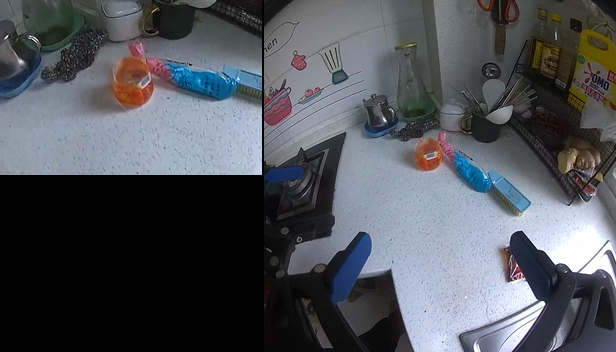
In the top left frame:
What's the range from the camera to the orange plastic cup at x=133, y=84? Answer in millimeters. 334 millimeters.
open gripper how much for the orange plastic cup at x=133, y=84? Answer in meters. 0.06 meters.
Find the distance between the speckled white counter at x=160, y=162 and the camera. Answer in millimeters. 322 millimeters.
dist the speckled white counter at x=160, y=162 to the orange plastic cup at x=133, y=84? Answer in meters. 0.12 meters.
